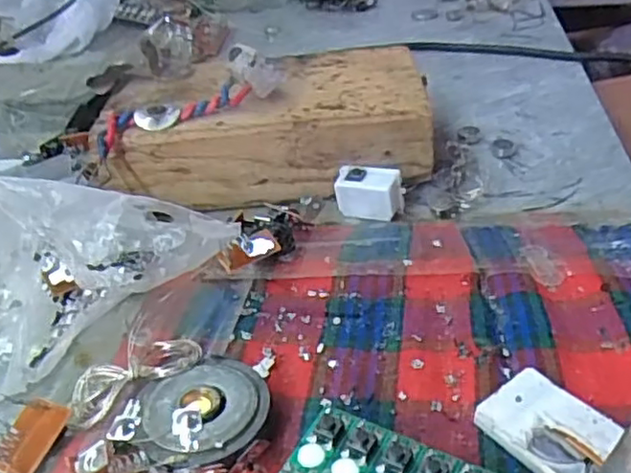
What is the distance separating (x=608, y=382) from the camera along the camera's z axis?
0.632ft

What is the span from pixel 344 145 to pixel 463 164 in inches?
2.45

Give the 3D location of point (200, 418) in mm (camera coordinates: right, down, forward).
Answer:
(-31, 49, 182)

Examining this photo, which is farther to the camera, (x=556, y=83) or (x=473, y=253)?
(x=556, y=83)

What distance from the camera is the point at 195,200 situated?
0.291 metres

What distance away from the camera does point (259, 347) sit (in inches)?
8.61

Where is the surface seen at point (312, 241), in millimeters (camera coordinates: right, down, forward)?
(-1, 2, 262)

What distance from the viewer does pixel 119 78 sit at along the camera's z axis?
0.314m

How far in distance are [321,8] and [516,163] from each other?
0.902 ft

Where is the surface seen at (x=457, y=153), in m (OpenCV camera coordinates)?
(0.067, -0.039, 0.310)

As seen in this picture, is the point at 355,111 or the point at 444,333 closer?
the point at 444,333

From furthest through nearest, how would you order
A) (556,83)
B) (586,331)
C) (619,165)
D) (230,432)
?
(556,83)
(619,165)
(586,331)
(230,432)

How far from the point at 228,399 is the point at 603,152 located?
22.2cm

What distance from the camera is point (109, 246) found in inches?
8.68

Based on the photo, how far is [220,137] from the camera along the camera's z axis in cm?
27.4

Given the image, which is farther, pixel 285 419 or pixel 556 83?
pixel 556 83

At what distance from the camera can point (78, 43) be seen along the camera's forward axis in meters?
0.469

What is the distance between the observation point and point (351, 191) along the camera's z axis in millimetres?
272

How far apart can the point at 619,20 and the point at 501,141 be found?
1486 millimetres

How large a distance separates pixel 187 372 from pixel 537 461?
0.329ft

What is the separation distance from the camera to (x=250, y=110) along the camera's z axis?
11.17 inches

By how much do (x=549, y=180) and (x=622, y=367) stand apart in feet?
0.386

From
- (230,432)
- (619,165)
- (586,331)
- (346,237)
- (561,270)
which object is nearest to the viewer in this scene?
(230,432)
